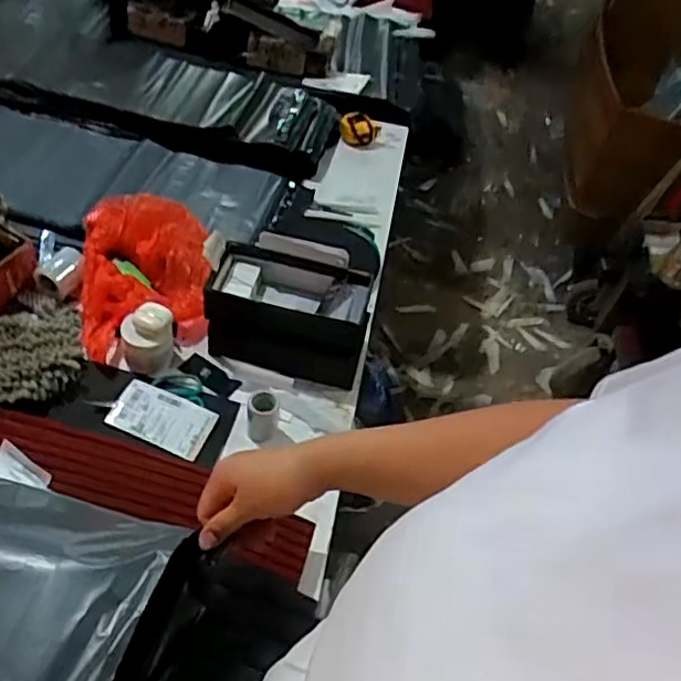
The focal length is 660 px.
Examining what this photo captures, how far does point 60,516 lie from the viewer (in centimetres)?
55.3

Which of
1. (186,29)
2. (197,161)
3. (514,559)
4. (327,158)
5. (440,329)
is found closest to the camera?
(514,559)

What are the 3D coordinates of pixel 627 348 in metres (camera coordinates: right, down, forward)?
(0.762, 0.028, 1.856)

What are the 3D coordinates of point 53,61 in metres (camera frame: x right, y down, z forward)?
(-0.616, -0.594, 1.407)

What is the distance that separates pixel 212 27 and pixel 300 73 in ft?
0.666

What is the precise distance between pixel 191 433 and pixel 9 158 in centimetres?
68.5

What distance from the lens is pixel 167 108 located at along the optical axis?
1.277m

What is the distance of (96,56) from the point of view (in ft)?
4.283

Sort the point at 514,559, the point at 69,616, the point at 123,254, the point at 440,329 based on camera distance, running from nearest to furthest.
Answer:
the point at 514,559 < the point at 69,616 < the point at 123,254 < the point at 440,329

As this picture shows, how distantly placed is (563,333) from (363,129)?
1.161 meters

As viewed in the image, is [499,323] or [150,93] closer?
[150,93]

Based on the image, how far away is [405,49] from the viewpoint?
174.4cm

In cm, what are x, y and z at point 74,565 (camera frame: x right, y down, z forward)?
(-21.5, 18.2, 50.6)

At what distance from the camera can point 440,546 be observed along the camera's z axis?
27.4cm

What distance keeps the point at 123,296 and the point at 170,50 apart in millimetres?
792

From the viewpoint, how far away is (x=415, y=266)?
227.0 centimetres

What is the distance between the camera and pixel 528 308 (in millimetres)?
2227

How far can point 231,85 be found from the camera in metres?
1.266

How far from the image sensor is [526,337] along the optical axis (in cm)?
215.8

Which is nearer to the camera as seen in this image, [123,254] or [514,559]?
[514,559]

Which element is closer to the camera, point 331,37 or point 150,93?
point 150,93

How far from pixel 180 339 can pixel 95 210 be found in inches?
9.45

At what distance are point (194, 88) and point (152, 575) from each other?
3.338ft
